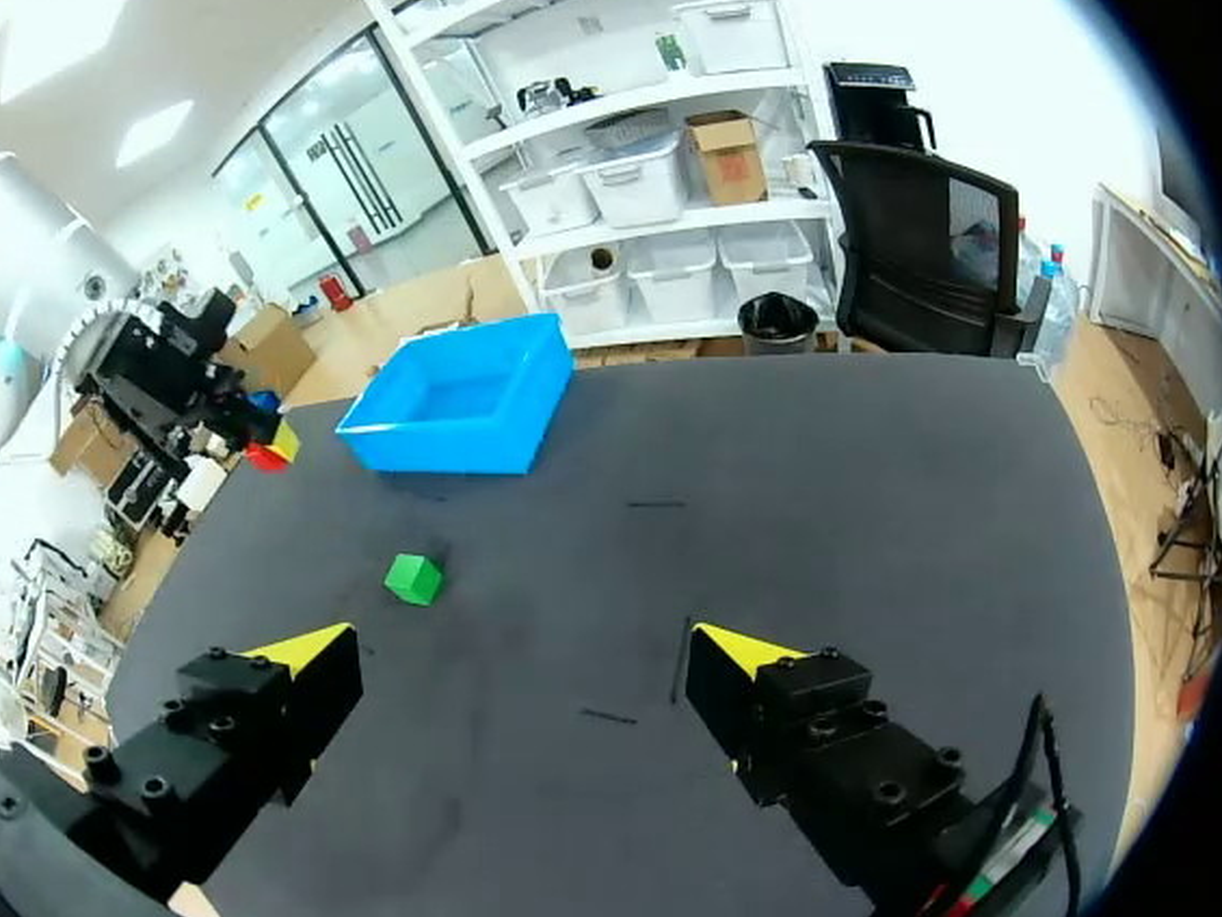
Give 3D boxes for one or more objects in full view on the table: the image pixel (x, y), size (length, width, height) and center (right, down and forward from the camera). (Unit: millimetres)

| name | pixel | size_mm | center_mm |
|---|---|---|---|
| green cube | [414, 578] | [35, 34, 29] | [-153, 100, 334] |

